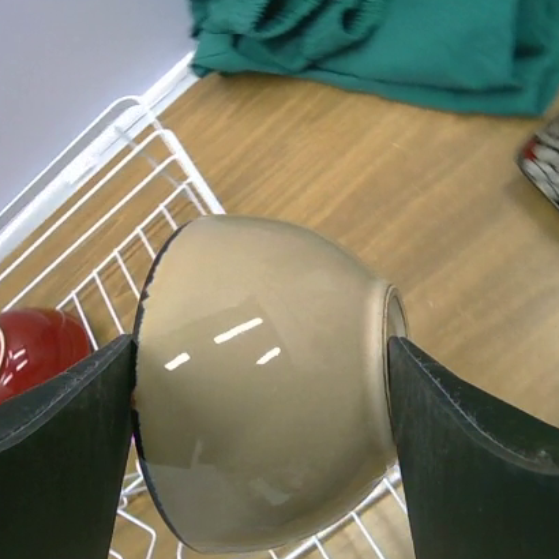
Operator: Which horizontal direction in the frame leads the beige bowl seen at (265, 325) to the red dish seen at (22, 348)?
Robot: left
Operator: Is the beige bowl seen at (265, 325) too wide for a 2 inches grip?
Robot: yes
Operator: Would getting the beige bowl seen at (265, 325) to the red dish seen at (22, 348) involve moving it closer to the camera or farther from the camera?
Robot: farther
